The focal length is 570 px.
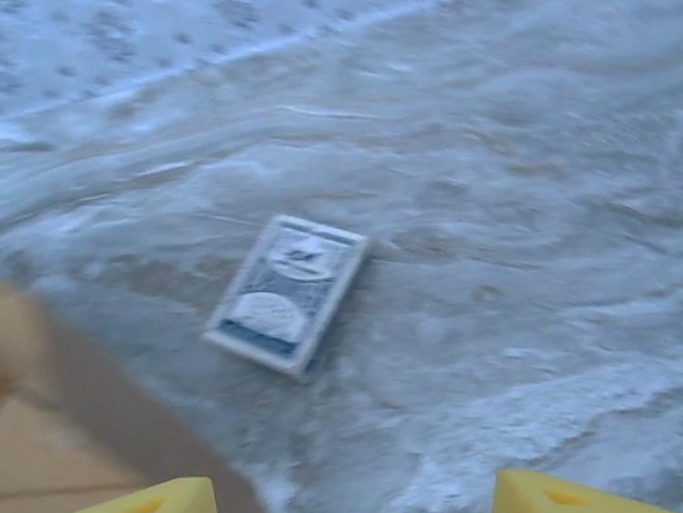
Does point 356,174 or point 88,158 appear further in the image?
point 88,158

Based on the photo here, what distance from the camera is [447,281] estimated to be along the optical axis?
12.68 inches

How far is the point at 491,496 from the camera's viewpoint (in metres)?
0.254

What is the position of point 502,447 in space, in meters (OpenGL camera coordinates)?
(0.077, -0.091, -0.265)

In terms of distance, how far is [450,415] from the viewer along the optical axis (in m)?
0.280

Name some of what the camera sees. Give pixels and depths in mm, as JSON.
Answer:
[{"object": "card", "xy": [289, 294], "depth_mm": 321}]

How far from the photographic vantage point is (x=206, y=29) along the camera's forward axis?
0.495 meters

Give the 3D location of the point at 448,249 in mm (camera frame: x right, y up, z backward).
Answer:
(63, 4, -333)

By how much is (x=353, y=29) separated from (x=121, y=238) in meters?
0.247

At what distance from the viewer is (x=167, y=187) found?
42.6 cm

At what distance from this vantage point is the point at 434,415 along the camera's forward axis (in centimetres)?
28.2

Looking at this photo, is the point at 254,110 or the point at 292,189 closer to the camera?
the point at 292,189

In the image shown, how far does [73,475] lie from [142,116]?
0.293 metres

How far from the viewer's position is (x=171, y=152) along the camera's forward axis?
44.5cm

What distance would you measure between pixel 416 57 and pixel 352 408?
0.272 m

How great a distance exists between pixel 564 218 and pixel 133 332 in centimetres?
27.0

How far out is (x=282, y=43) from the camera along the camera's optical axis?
0.490 metres

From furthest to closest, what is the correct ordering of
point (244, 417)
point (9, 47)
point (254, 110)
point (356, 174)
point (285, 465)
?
point (9, 47)
point (254, 110)
point (356, 174)
point (244, 417)
point (285, 465)
